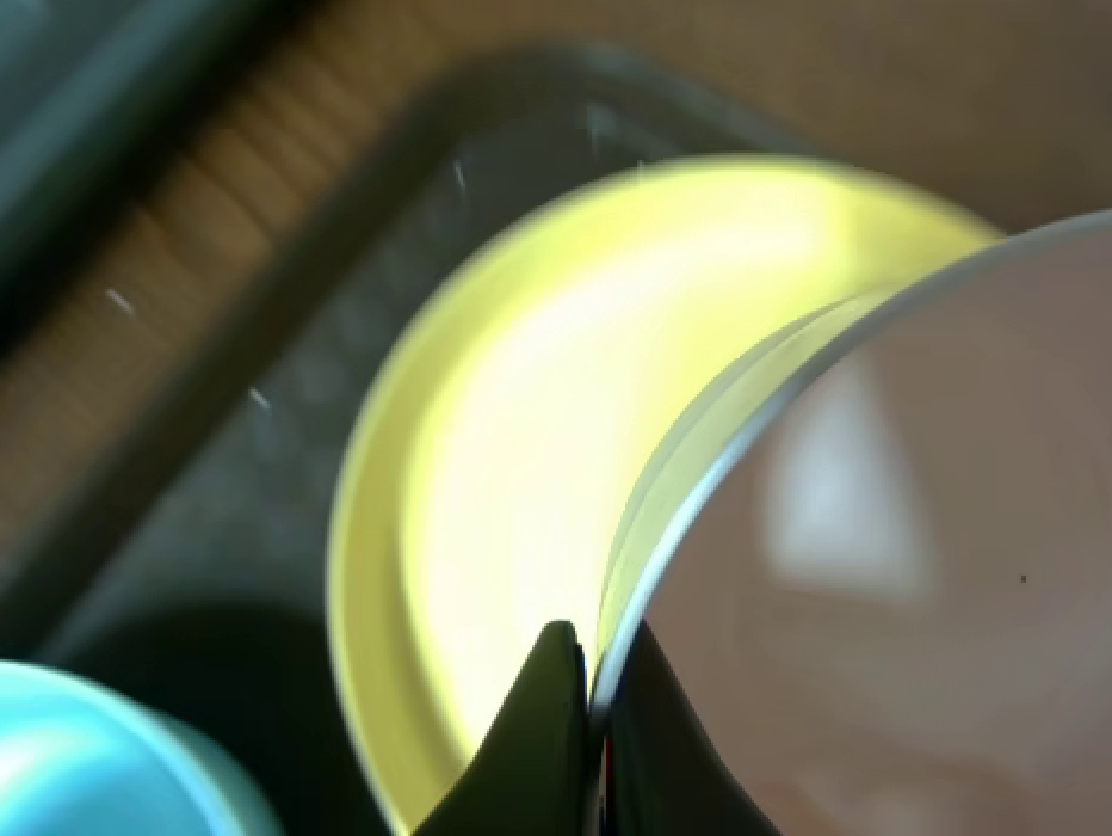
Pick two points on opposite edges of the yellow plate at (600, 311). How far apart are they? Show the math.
Real size ≈ 15.9 cm
Opposite edges: (336, 672), (812, 162)
Apparent size = √((812 − 336)² + (672 − 162)²) = 698 px
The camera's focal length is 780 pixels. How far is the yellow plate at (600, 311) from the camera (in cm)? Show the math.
Distance from the camera = focal length × real size ÷ apparent size = 780 × 15.9 ÷ 698 = 17.8 cm
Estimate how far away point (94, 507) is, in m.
0.184
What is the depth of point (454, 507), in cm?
18.0
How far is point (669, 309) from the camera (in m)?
0.196
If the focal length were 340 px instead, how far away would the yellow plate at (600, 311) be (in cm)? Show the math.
Distance from the camera = focal length × real size ÷ apparent size = 340 × 15.9 ÷ 698 = 7.7 cm
